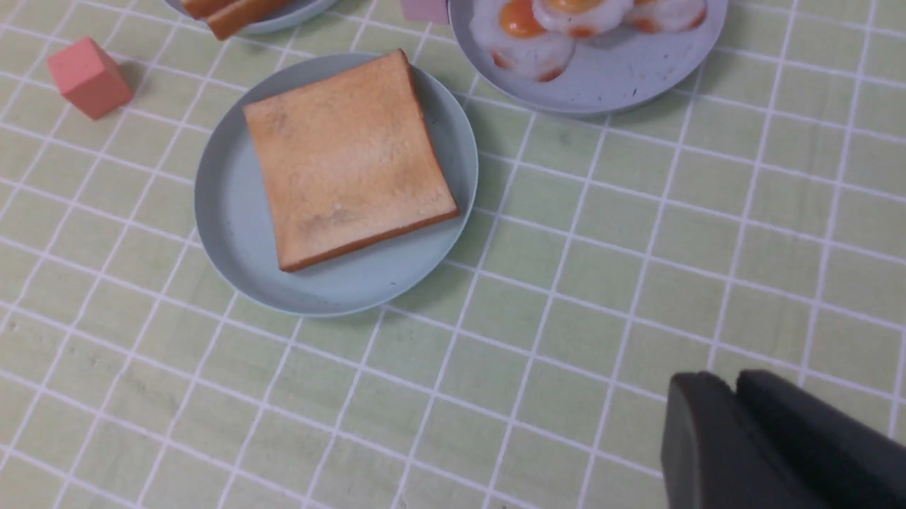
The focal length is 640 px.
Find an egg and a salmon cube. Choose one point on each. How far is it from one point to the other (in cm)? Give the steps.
Egg: at (529, 50), depth ≈ 45.3 cm
Salmon cube: at (93, 85), depth ≈ 45.9 cm
Gap across the image ≈ 31.1 cm
Depth gap = 45.9 - 45.3 = 0.6 cm
Distance = sqrt(gap across the image^2 + depth gap^2) = sqrt(31.1^2 + 0.6^2) = 31.1 cm
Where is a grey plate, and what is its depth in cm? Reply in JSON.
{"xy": [350, 283], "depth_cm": 41.1}
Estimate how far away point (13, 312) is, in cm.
43.8
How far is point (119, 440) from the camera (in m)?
0.399
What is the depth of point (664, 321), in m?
0.383
